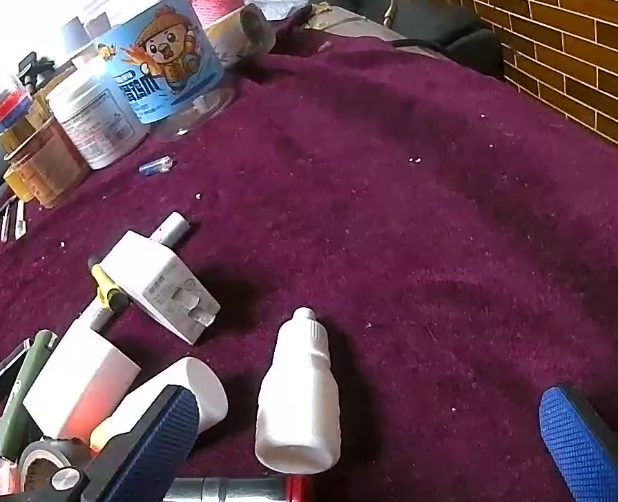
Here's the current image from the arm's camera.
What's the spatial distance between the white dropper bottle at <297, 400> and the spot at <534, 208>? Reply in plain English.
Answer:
The distance is about 11.4 cm.
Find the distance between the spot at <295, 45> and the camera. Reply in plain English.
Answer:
I'd estimate 42.5 cm.
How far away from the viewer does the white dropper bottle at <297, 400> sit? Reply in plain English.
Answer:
Around 12.4 cm.
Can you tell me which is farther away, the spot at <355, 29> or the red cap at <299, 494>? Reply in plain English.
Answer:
The farther one is the spot at <355, 29>.
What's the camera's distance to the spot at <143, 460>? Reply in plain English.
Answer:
About 8.2 cm.
